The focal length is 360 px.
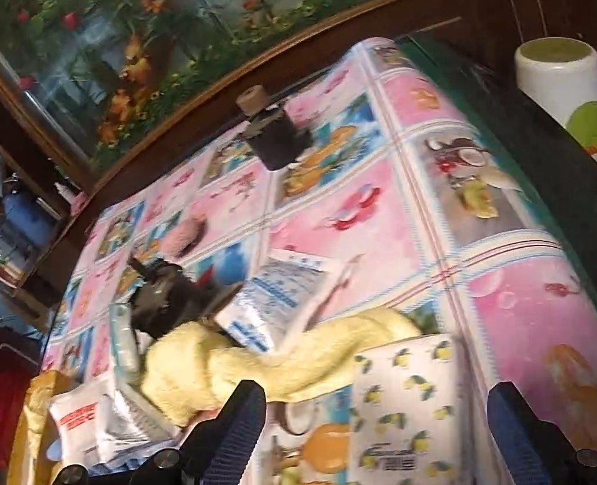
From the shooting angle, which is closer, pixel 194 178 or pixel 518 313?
pixel 518 313

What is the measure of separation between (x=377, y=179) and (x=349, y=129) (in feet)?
0.355

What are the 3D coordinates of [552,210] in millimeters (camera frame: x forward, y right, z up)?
(183, 154, 25)

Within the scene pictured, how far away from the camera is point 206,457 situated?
0.074 m

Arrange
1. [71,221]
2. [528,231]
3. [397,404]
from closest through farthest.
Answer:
[397,404] < [528,231] < [71,221]

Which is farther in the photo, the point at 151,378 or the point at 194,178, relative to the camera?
the point at 194,178

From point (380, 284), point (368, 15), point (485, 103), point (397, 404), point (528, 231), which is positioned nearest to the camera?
point (397, 404)

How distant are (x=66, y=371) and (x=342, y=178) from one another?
1.572 ft

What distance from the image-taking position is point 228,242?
1.198ft

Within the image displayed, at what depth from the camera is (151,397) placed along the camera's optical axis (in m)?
0.231

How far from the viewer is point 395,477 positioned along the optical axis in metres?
0.120

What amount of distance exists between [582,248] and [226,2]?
4.334 ft

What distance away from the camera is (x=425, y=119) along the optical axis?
28.2cm

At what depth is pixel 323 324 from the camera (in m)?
0.207

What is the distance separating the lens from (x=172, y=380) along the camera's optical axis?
217 mm

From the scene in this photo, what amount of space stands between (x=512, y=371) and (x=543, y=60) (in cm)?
102.5

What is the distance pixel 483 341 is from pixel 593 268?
0.078 m

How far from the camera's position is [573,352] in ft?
0.387

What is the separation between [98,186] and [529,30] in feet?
5.934

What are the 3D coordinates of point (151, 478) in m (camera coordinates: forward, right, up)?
(0.065, -0.037, -0.051)

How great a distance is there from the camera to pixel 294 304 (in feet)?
0.772

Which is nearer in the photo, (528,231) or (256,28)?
(528,231)

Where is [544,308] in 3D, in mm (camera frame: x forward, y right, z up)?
(138, 113, -29)
